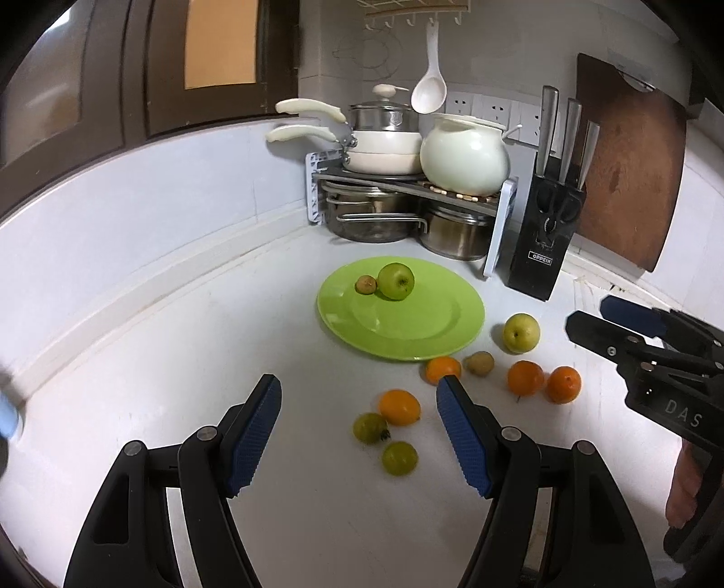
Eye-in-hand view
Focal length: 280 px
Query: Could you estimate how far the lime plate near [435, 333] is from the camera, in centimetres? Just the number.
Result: 33.0
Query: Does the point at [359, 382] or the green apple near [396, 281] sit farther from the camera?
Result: green apple near [396, 281]
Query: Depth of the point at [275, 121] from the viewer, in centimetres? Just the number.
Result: 44.0
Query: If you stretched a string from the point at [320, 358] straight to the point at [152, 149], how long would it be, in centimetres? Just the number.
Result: 40.2
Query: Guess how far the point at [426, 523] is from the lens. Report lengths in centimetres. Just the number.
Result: 16.3
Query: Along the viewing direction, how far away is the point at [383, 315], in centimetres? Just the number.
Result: 35.8
